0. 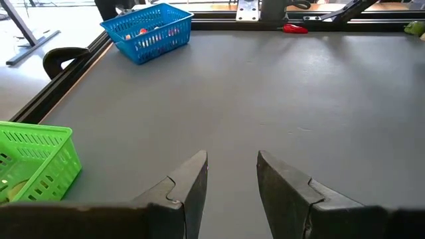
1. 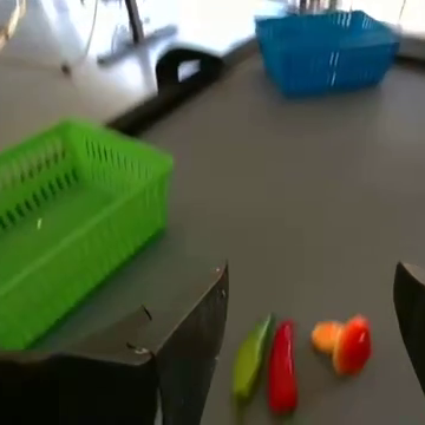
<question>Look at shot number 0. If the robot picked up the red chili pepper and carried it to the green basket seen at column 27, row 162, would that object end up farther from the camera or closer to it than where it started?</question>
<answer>closer</answer>
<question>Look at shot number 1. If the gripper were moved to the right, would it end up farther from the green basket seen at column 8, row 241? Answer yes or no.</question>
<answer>Yes</answer>
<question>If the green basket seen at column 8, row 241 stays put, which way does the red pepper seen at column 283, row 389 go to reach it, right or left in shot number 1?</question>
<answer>left</answer>
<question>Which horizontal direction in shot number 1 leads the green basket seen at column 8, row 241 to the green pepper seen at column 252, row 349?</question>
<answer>right</answer>
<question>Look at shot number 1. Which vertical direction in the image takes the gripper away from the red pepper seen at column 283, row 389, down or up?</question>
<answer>up</answer>
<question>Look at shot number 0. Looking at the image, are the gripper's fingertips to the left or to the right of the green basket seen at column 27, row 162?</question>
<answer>right</answer>
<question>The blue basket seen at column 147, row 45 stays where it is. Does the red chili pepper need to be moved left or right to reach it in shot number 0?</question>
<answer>left</answer>
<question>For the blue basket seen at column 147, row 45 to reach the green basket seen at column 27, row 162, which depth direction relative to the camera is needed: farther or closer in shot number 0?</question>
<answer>closer</answer>
